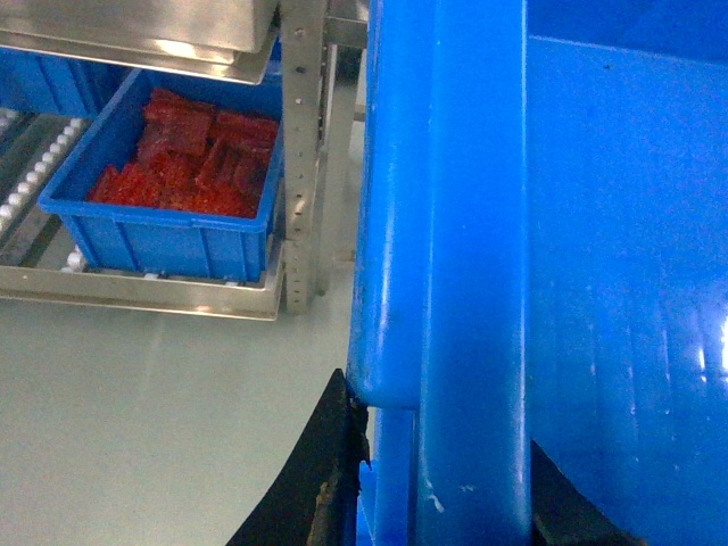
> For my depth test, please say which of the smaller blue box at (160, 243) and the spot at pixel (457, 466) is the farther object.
smaller blue box at (160, 243)
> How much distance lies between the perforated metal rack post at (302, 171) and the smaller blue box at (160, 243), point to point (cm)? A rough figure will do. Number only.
27
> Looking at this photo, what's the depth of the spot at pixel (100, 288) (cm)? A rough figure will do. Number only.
80
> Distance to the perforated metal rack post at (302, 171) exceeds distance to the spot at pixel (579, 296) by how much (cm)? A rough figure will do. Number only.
50
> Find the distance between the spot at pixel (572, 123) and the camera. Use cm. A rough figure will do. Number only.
26
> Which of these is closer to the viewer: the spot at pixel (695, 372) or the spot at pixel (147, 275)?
spot at pixel (695, 372)
